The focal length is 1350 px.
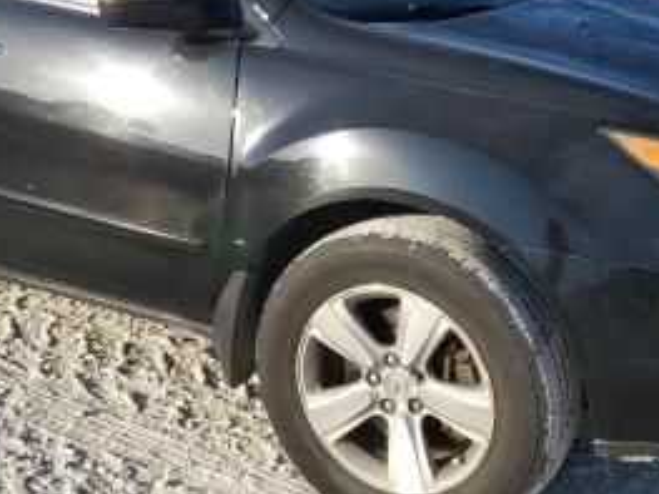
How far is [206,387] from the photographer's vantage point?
4.14 metres

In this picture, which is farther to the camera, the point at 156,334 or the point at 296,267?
the point at 156,334

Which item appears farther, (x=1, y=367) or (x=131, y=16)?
(x=1, y=367)

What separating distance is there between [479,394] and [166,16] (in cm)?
121

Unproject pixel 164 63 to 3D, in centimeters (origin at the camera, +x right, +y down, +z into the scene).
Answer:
(-44, -48, 353)

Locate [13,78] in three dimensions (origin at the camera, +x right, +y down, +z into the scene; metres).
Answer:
(-0.89, -0.47, 3.74)

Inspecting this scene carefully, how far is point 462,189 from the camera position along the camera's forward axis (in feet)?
10.4

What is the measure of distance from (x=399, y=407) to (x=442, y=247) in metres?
0.43

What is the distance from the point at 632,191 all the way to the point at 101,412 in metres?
1.69

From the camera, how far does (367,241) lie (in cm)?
327

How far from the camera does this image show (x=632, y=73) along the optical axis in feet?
10.9

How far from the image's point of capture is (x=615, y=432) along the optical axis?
3.22 m

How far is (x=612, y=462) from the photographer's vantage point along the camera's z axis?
12.6 feet

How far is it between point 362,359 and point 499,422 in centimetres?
38

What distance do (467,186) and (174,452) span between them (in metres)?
1.17

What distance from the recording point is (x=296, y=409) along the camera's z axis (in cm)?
345

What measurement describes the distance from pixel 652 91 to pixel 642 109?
10cm

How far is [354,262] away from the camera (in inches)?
129

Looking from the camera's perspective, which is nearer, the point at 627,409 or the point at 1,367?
the point at 627,409

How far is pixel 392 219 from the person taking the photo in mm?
3323

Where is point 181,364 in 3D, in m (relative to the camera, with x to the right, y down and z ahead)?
(-0.47, 0.37, 4.29)
